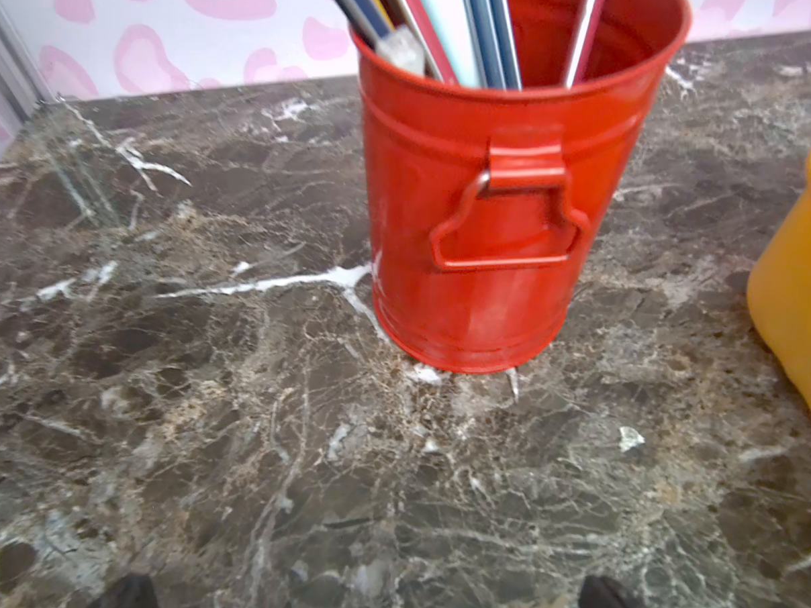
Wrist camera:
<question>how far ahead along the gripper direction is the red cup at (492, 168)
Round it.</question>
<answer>6 cm.</answer>
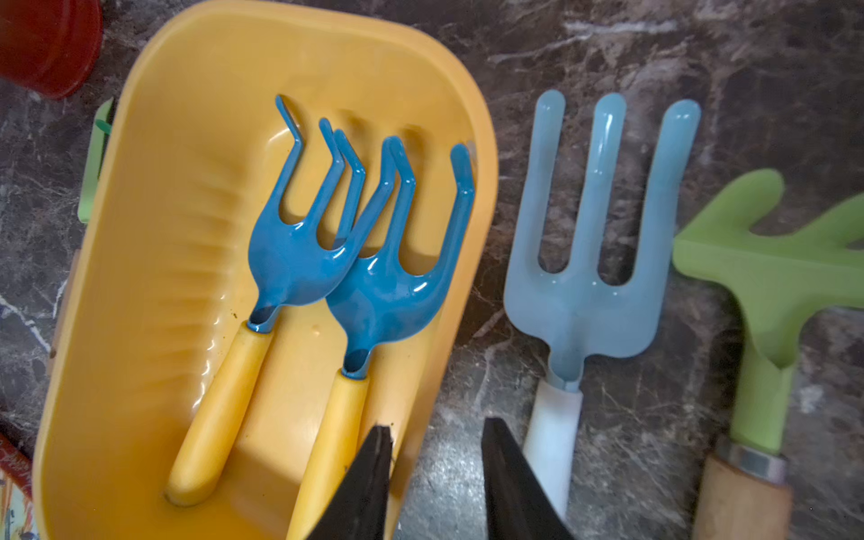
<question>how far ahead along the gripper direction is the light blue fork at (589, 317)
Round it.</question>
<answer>5 cm.</answer>
